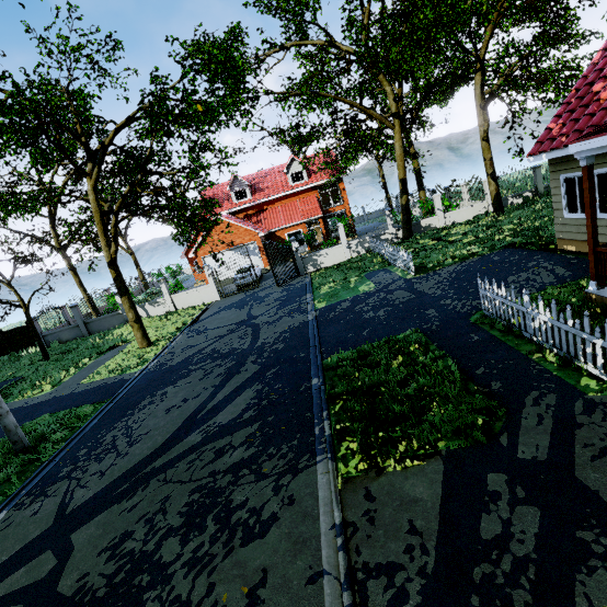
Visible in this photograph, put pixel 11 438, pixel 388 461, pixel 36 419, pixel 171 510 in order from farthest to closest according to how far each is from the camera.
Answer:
pixel 36 419, pixel 11 438, pixel 171 510, pixel 388 461

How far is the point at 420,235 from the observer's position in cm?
2264

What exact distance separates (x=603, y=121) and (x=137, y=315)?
18.2m

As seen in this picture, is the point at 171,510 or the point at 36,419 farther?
the point at 36,419

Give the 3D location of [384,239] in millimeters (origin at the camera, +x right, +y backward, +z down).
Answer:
(5502, -23875, -4339)

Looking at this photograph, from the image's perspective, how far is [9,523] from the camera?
6.76 m

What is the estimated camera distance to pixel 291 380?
905 cm

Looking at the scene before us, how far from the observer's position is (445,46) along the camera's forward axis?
1995cm

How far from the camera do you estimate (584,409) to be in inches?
198

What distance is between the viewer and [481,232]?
701 inches

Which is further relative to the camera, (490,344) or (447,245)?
(447,245)

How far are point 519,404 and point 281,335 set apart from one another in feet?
27.9

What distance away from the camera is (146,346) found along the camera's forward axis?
16.9 m

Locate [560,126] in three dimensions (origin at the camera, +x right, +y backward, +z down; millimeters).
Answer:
(7914, -10824, -5433)

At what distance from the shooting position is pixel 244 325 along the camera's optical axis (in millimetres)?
15689

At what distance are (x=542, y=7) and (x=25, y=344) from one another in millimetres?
37640

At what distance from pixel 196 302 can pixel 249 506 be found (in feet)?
68.4

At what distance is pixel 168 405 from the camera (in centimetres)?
981

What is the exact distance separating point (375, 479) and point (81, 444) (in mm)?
8047

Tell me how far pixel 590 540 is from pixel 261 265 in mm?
29852

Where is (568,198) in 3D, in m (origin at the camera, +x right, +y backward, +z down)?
(8.57, -11.33, -3.38)

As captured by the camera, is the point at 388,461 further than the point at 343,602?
Yes

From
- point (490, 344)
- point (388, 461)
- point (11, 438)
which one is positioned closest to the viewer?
point (388, 461)
